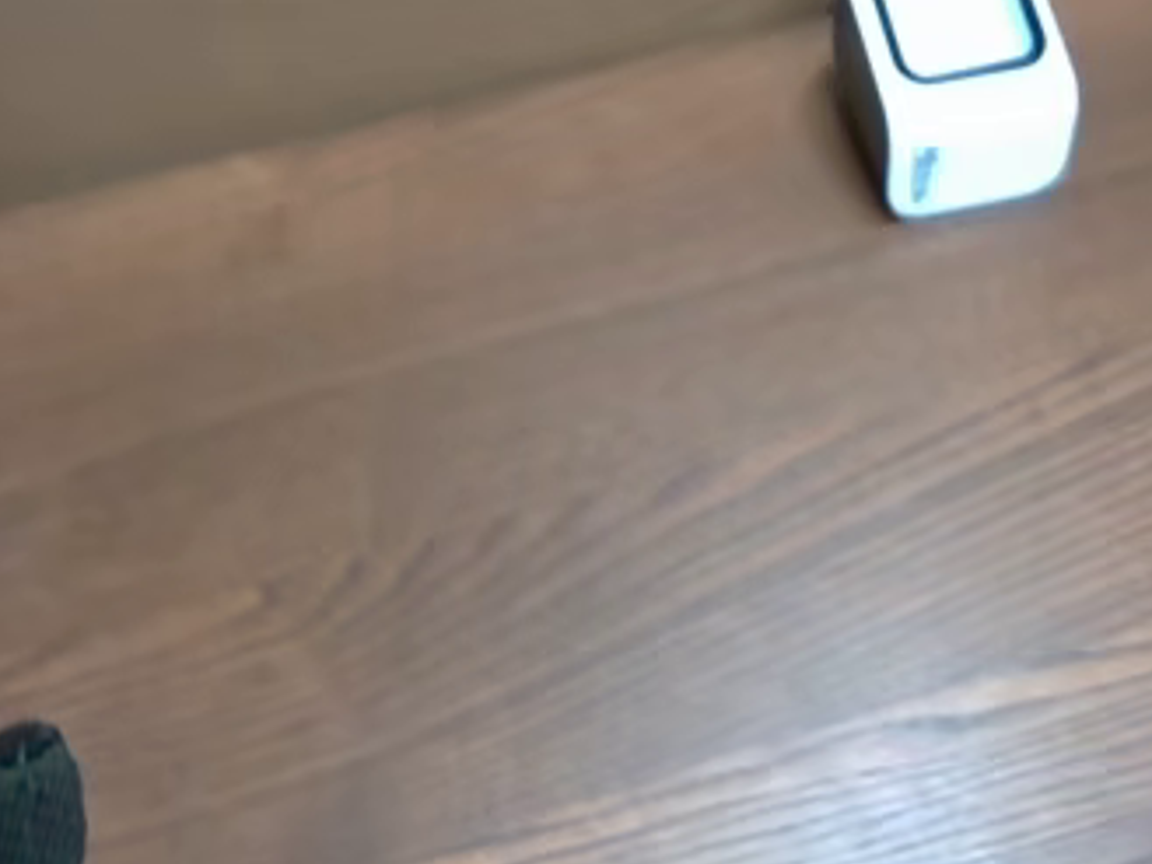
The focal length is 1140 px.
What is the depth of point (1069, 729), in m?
0.406
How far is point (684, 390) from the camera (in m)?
0.496
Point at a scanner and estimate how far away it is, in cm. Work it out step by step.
Position in the image: (954, 54)
Endpoints: (840, 84), (1057, 30)
Apparent span = √((1057 − 840)² + (84 − 30)²) = 224 px
Real span ≈ 10.0 cm
Distance = focal length × real span / apparent span = 1140 × 10.0 / 224 = 50.9 cm
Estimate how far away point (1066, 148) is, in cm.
53.0
